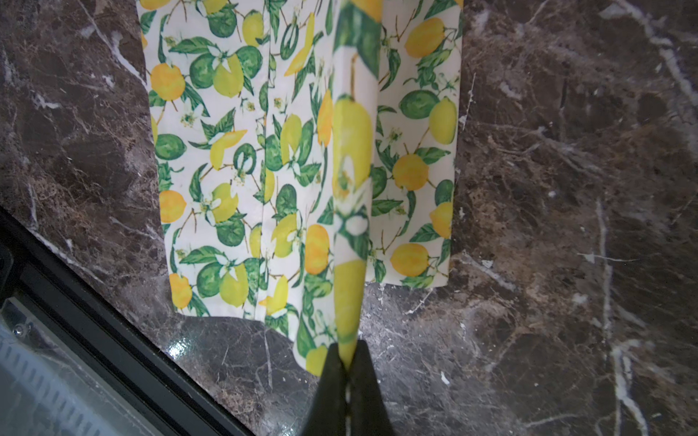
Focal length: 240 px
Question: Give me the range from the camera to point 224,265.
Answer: About 20.1 centimeters from the camera.

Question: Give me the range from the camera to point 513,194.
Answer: About 16.4 centimeters from the camera.

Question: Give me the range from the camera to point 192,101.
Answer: About 19.3 centimeters from the camera.

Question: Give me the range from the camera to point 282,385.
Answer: About 20.2 centimeters from the camera.

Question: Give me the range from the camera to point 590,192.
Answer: About 15.7 centimeters from the camera.

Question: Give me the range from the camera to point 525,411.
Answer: About 17.3 centimeters from the camera.

